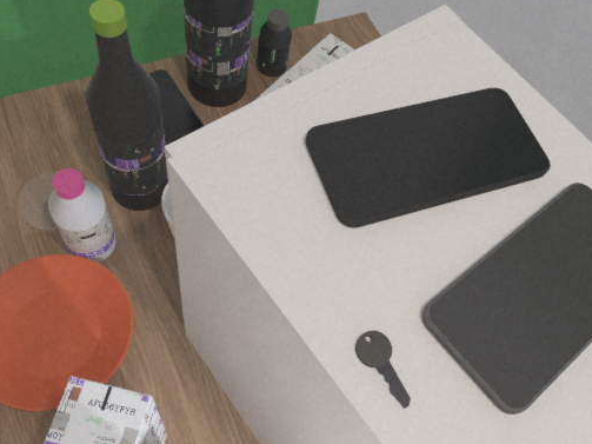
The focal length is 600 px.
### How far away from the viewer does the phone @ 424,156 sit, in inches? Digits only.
15.5

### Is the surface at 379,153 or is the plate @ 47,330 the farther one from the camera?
plate @ 47,330

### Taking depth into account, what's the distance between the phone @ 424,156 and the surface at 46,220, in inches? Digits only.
21.0

